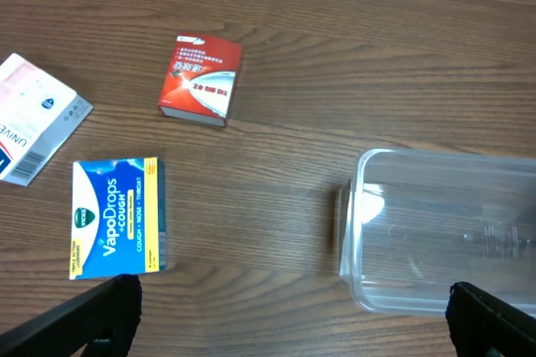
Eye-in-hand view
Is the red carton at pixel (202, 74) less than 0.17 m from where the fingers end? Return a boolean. False
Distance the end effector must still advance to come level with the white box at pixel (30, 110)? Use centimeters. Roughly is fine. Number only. 24
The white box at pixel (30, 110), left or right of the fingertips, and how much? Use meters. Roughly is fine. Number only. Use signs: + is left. 0.26
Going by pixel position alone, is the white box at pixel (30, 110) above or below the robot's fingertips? Above
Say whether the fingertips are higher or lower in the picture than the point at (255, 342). Higher
